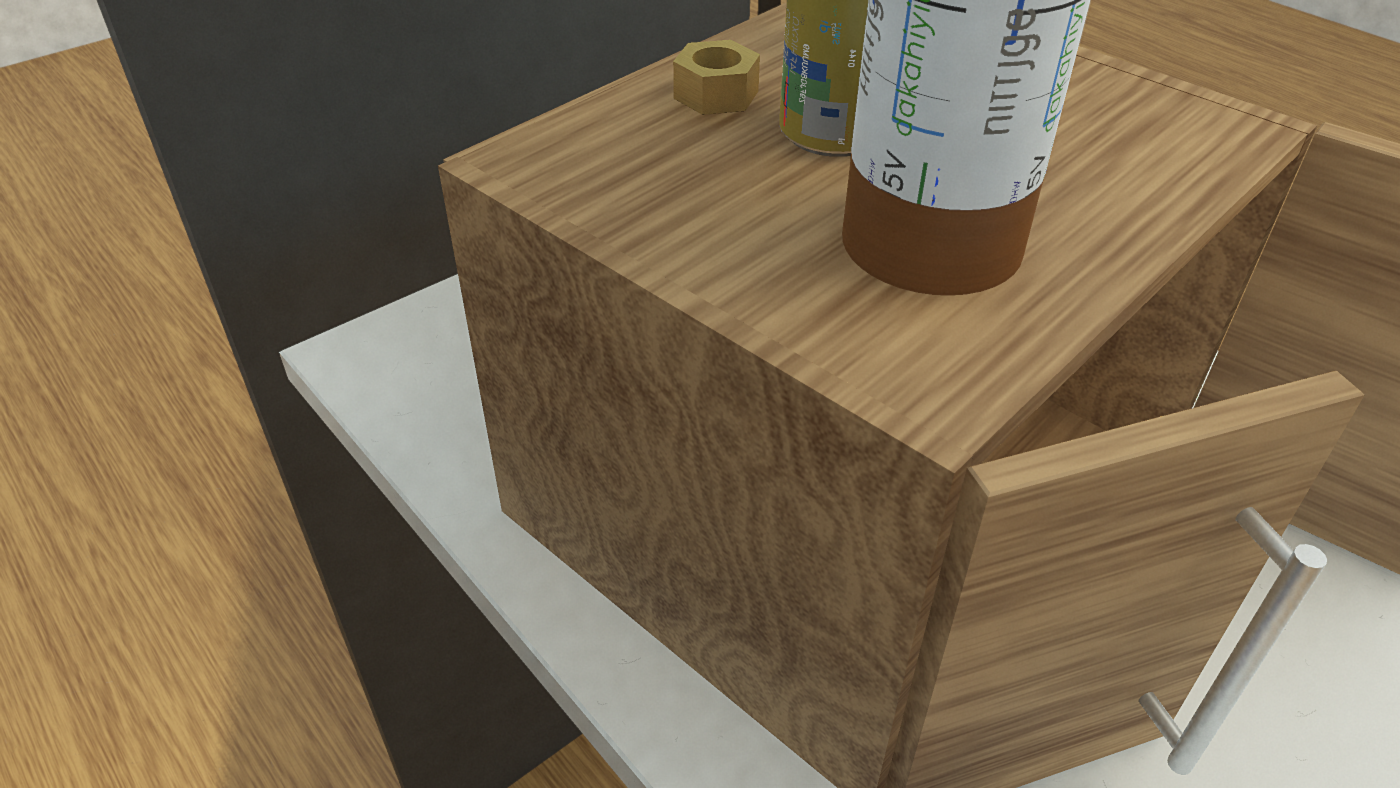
Say the depth of the spot at (1123,687). Tell me briefly.
Answer: Estimated at 48.4cm.
Find the distance between the spot at (1167,613) and the camera. Answer in a sentence.
Answer: I'd estimate 44.7cm.
Estimate the camera's range to the nut at (716,84). Tell me briefly.
Answer: 51.8cm, roughly.
distance the spot at (1167,613) and the nut at (716,84)
Tell me briefly.
Answer: ~31.7cm
Determine whether the spot at (1347,145) is positioned farther from the camera than the spot at (234,328).
Answer: no
Please tell me the depth of the spot at (829,424) as seen from the camera. Tell me briefly.
Answer: Maybe 38.3cm.
